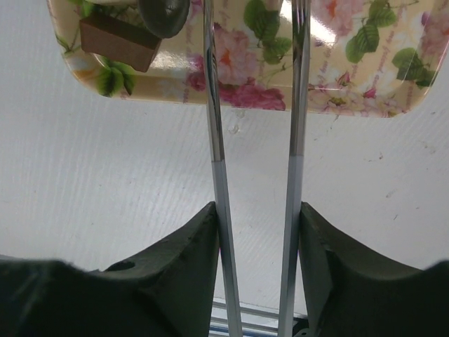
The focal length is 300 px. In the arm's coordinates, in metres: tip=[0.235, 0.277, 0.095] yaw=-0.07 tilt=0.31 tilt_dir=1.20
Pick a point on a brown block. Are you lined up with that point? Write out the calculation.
Brown block: pixel (111, 38)
Spot straight below the gripper: (250, 136)
Offset right in the picture ~ -0.069 m
Offset up in the picture ~ 0.070 m
Picture right, in the arm's axes = (cos(yaw), sin(yaw)) = (cos(-0.07), sin(-0.07)) = (0.998, -0.070)
Picture up, in the arm's axes = (-sin(yaw), cos(yaw)) = (0.070, 0.998)
Move = offset right * picture right + offset up * picture up = -0.069 * (0.998, -0.070) + 0.070 * (0.070, 0.998) = (-0.064, 0.075) m
Target = tip + move = (0.235, 0.277) + (-0.064, 0.075) = (0.171, 0.352) m
Distance to move = sqrt((-0.064)**2 + 0.075**2) = 0.099 m
Lined up (within 0.02 m)? 0.099 >= 0.02, so no
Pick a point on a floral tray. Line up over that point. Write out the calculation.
Floral tray: pixel (380, 38)
Spot straight below the gripper: (250, 136)
Offset right in the picture ~ 0.080 m
Offset up in the picture ~ 0.064 m
Picture right, in the arm's axes = (cos(yaw), sin(yaw)) = (cos(-0.07), sin(-0.07)) = (0.998, -0.070)
Picture up, in the arm's axes = (-sin(yaw), cos(yaw)) = (0.070, 0.998)
Move = offset right * picture right + offset up * picture up = 0.080 * (0.998, -0.070) + 0.064 * (0.070, 0.998) = (0.084, 0.058) m
Target = tip + move = (0.235, 0.277) + (0.084, 0.058) = (0.319, 0.335) m
Distance to move = sqrt(0.084**2 + 0.058**2) = 0.102 m
Lined up already (within 0.02 m)? 0.102 >= 0.02, so no
